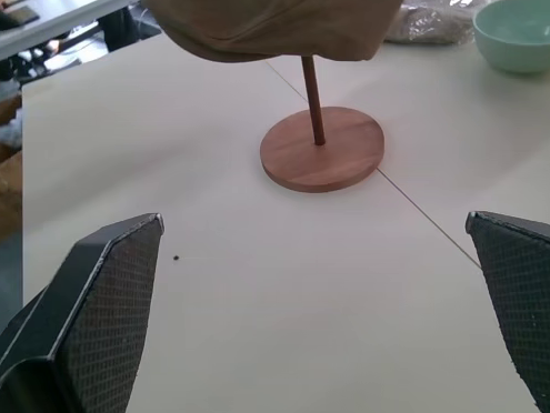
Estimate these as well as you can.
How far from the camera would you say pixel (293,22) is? 0.328 meters or so.
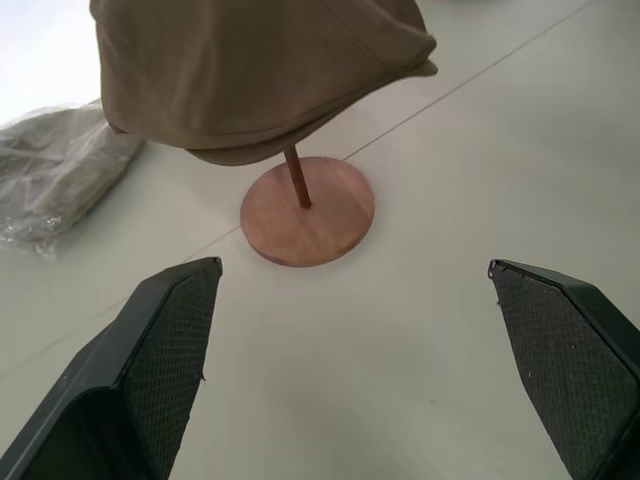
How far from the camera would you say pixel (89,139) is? 0.491 meters or so.
